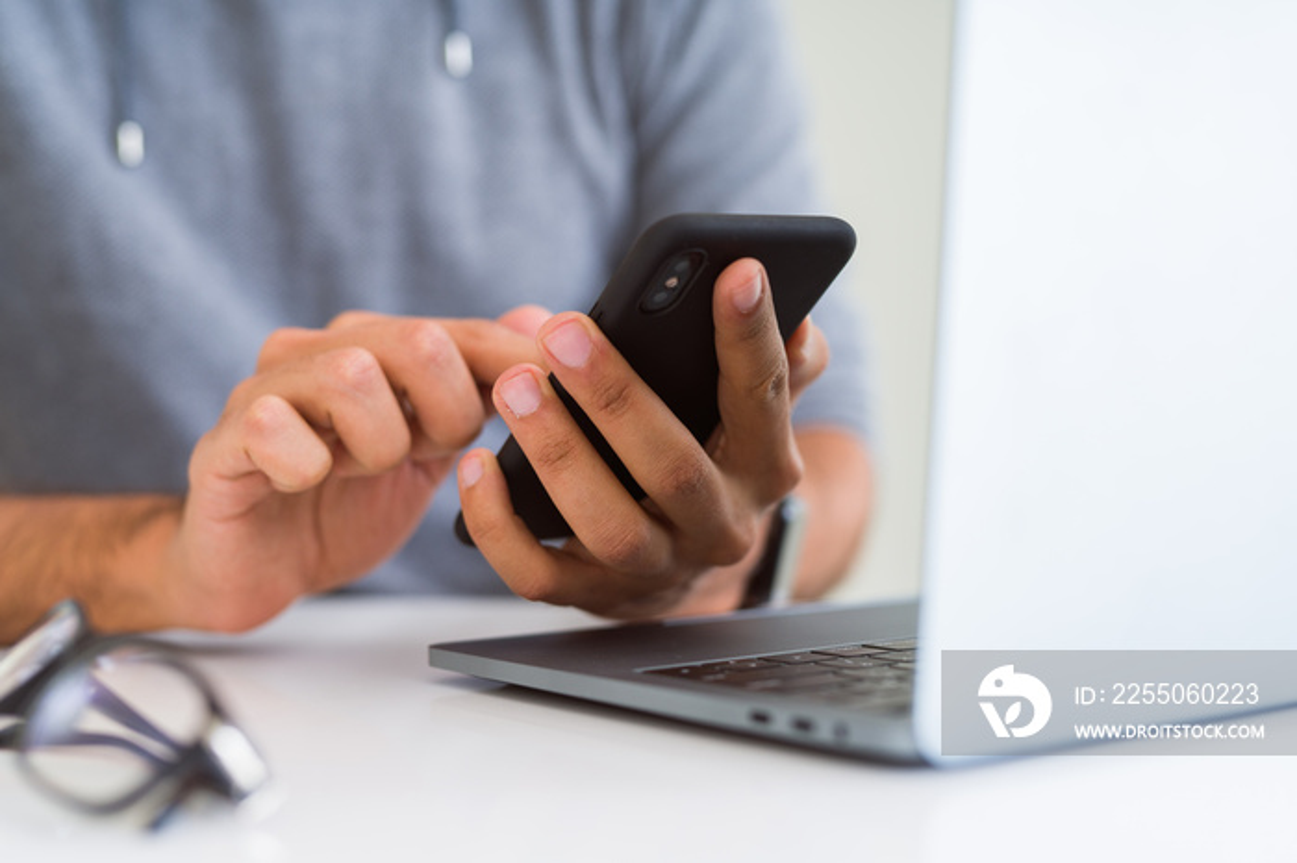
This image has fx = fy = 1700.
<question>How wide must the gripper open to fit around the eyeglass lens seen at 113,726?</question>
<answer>5.2 cm.</answer>
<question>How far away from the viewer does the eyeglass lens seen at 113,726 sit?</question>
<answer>47.8 cm.</answer>
